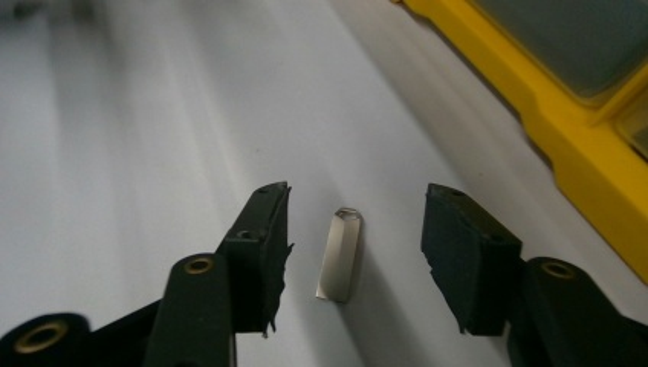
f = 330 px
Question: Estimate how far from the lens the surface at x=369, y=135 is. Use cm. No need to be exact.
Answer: It's 17 centimeters away.

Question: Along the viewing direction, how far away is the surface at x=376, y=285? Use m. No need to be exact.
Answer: 0.13 meters or so.

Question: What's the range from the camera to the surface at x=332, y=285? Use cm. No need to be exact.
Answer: 13 centimeters from the camera.

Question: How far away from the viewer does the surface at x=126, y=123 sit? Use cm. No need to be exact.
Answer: That's 19 centimeters.

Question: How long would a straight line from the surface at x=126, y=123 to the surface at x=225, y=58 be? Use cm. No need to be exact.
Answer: I get 7 centimeters.

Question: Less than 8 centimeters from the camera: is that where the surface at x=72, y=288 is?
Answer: no

